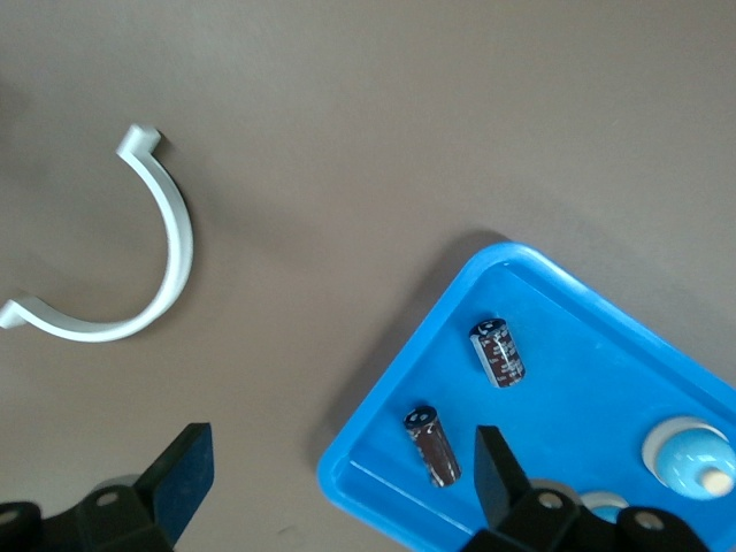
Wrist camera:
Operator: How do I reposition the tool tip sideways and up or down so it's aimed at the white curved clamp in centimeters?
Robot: left 13.2 centimetres; up 7.1 centimetres
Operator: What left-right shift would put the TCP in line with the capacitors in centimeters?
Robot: right 5.9 centimetres
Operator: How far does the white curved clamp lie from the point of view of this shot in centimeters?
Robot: 32.9 centimetres
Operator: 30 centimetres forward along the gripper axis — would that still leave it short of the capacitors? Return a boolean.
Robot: false
